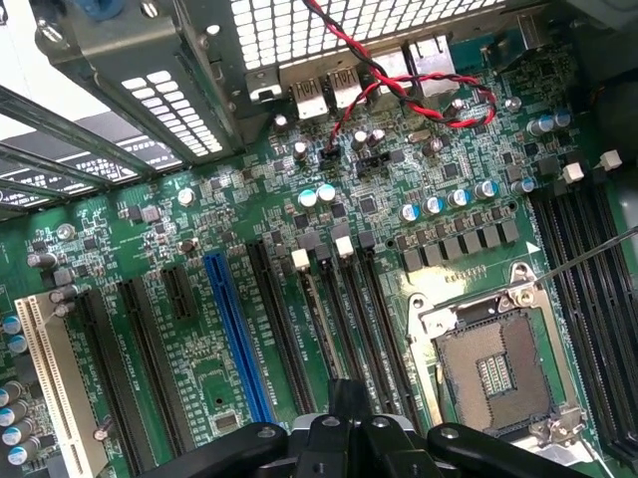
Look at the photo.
What's the range from the camera to point x=274, y=412?
approximately 19.2 centimeters
How far back from the lens is point x=225, y=78?
approximately 15.3 centimeters
In this picture, how far from the camera is point x=280, y=173?
approximately 19.3 centimeters
Depth to point x=602, y=135, please.
approximately 20.3 centimeters
What's the distance from my viewpoint to point x=254, y=241?
approximately 18.5 centimeters
